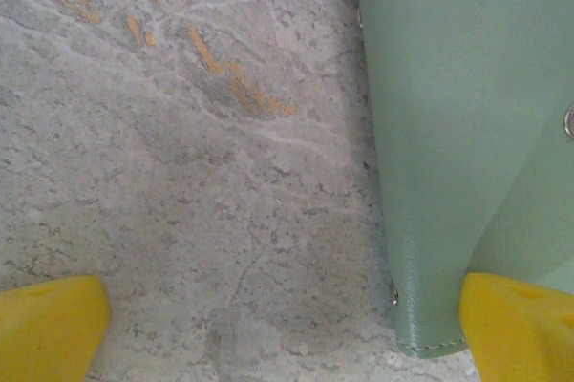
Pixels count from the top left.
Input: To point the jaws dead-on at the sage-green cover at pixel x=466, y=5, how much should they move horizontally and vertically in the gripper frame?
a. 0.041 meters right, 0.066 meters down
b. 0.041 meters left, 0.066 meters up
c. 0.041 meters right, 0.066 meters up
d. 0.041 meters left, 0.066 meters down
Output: c
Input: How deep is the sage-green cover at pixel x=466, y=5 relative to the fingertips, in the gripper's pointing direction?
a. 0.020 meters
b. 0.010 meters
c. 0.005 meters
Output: a
